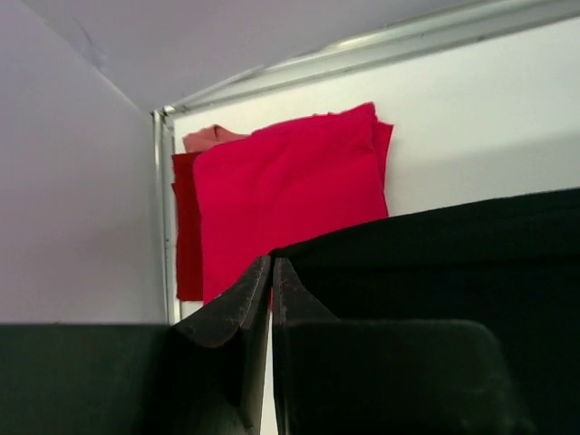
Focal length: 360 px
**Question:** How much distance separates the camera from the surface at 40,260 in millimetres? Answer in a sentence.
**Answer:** It's roughly 351 millimeters from the lens.

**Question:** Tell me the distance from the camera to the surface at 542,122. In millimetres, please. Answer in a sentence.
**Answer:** I'd say 447 millimeters.

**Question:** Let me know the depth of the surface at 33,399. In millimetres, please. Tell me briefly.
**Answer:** Looks like 29 millimeters.

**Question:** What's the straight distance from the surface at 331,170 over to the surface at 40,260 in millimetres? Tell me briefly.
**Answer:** Close to 320 millimeters.

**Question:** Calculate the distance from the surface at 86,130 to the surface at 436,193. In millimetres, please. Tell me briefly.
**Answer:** Roughly 458 millimeters.

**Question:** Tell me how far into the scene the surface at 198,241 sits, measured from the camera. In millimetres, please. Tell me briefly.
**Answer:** Maybe 444 millimeters.

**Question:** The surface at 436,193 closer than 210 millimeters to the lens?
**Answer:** no

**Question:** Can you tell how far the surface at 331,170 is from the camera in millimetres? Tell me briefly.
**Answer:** Approximately 410 millimeters.

